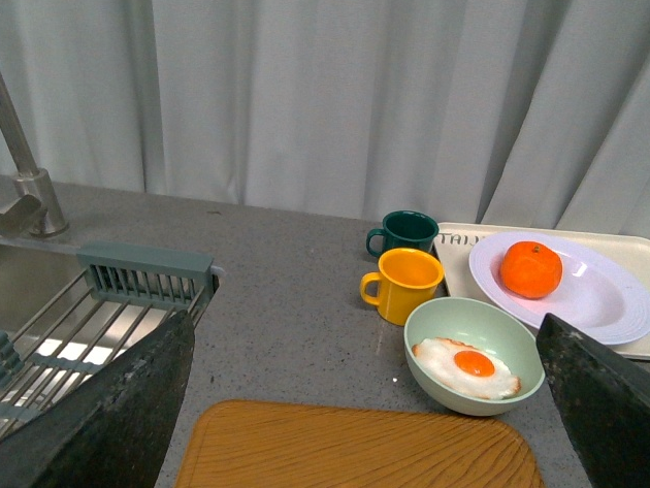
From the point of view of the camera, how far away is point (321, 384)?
0.415 meters

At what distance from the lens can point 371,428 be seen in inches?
14.27

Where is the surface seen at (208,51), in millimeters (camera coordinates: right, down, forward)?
(-165, -275, 587)

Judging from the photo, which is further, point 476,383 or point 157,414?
point 476,383

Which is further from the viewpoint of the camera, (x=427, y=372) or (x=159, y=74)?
(x=159, y=74)

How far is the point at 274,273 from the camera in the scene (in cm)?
57.1

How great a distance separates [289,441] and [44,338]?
0.357 m

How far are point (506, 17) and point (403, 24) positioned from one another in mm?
125

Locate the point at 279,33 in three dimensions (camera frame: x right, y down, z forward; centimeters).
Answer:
(-6.3, -28.7, 56.2)

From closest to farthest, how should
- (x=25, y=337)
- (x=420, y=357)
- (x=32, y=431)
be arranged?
(x=32, y=431)
(x=420, y=357)
(x=25, y=337)

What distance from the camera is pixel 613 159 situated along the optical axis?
58.6cm

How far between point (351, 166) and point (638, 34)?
15.77 inches

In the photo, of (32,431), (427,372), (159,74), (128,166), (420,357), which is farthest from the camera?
(128,166)

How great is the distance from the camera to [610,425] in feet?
0.251

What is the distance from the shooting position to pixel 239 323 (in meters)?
0.485

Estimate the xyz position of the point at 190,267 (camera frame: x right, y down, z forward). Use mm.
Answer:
(-185, 33, 565)

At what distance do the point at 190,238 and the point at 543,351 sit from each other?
0.598 m

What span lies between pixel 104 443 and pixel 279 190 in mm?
646

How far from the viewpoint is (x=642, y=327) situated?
48.3cm

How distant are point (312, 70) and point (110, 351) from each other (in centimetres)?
45.9

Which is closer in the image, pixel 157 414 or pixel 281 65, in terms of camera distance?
pixel 157 414

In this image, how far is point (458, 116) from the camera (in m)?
0.585

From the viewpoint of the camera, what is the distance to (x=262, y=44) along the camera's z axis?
0.574 m
